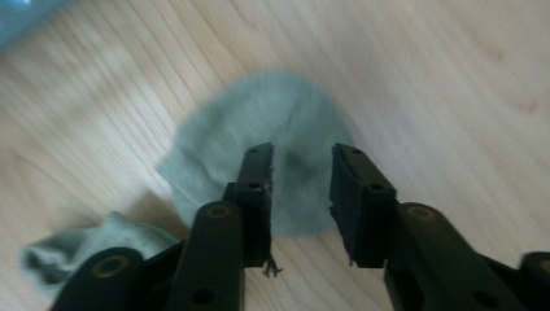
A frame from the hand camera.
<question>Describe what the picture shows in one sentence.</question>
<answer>A black two-fingered gripper is held over a light wood-grain surface with a grey-green piece of cloth between its fingers, another bunched-up cloth at the lower left and part of a blue object in the top left corner.</answer>
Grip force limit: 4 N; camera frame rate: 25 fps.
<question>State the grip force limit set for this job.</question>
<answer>4 N</answer>
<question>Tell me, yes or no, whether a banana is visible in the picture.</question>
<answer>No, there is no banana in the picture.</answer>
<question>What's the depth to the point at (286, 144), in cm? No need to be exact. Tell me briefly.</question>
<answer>14 cm, roughly.</answer>
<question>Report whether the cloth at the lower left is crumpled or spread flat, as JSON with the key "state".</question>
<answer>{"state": "crumpled"}</answer>
